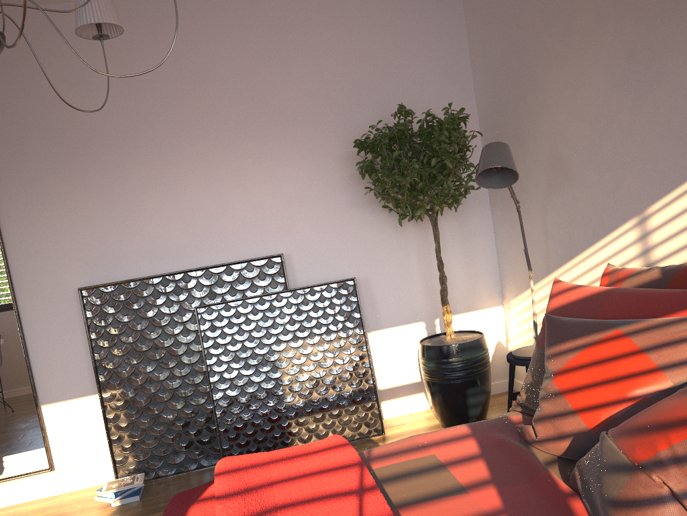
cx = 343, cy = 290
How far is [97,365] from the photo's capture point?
359 centimetres

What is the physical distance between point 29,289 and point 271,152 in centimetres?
170

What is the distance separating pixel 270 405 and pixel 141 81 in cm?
214

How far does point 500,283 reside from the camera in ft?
13.8

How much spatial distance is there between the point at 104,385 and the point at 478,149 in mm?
2880

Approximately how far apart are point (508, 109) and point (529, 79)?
11.8 inches

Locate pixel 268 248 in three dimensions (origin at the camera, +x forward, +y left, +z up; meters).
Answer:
(3.86, 0.49, 0.27)

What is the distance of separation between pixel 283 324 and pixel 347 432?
797mm

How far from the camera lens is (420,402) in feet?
13.6

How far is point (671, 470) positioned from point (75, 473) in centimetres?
349

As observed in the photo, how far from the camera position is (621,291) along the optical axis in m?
2.19

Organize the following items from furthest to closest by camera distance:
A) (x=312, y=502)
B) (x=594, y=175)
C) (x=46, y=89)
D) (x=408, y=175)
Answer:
(x=46, y=89), (x=408, y=175), (x=594, y=175), (x=312, y=502)

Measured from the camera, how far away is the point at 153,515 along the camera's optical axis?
3.16m

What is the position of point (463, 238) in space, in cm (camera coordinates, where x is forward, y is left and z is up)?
(413, -84, 36)

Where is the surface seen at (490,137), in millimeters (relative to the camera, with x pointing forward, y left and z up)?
(3970, -980, 1023)

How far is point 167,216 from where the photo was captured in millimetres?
3719

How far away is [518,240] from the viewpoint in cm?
384

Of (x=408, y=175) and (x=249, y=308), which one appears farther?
(x=249, y=308)

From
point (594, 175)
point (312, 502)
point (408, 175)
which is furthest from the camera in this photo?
point (408, 175)

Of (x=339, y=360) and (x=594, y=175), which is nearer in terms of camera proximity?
(x=594, y=175)

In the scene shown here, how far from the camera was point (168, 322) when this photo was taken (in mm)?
3668

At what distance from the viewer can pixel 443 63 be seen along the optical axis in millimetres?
4009
